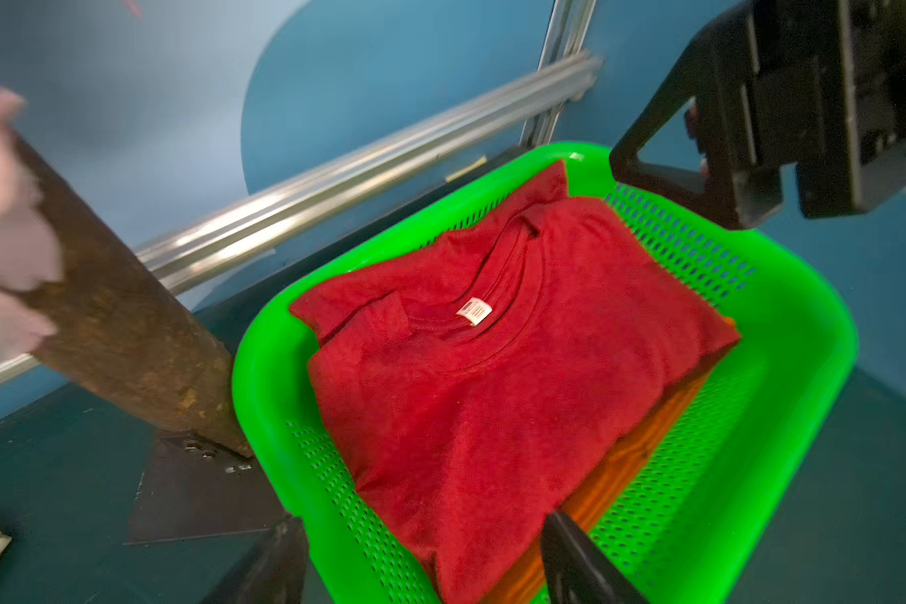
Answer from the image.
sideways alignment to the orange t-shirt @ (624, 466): right 14.7 cm
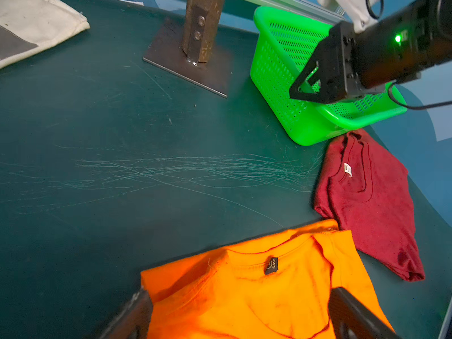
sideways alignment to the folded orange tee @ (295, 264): right 6.7 cm
